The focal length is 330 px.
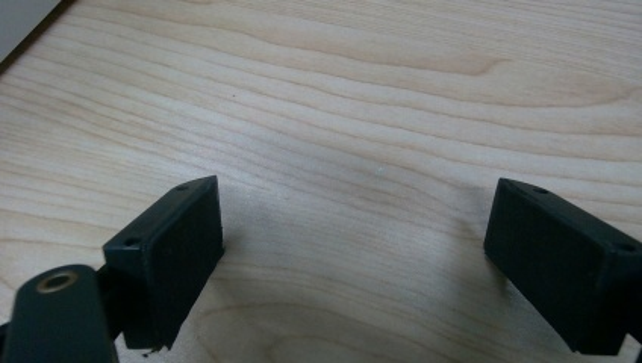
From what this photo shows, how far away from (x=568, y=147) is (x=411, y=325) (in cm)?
8.6

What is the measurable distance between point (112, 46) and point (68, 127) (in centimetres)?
4.4

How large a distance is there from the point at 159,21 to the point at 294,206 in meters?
0.113

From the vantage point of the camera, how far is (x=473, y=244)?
10.0 centimetres

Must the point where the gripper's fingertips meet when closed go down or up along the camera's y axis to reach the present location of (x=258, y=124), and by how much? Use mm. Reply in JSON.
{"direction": "up", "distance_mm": 27}

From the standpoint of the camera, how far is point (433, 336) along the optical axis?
0.088 metres

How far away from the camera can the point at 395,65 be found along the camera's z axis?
13.5cm

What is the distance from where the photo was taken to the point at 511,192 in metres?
0.079

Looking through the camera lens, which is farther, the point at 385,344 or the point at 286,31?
the point at 286,31

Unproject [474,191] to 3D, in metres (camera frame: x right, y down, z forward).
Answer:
(0.051, 0.003, 0.108)

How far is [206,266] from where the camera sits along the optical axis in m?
0.082

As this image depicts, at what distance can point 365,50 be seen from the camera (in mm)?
139

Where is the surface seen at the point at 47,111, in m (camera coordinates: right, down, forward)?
(-0.105, -0.027, 0.126)

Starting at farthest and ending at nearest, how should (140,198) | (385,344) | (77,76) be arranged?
(77,76) → (140,198) → (385,344)

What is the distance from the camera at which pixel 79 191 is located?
0.361 ft

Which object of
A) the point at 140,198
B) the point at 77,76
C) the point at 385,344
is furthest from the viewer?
the point at 77,76

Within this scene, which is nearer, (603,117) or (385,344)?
(385,344)

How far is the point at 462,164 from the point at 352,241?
48 millimetres

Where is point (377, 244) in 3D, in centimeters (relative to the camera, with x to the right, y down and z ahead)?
(1.7, 1.9, 10.0)

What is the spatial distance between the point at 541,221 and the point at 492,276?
32 millimetres

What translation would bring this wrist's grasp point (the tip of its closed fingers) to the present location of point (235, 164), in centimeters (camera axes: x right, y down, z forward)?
(-3.8, -1.2, 0.2)

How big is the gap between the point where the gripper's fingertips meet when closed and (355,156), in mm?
16

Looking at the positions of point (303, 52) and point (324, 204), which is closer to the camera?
point (324, 204)

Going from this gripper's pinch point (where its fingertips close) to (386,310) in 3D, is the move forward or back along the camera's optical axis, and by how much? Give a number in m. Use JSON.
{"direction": "back", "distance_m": 0.021}

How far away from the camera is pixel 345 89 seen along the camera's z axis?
0.129m

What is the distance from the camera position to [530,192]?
7.6 cm
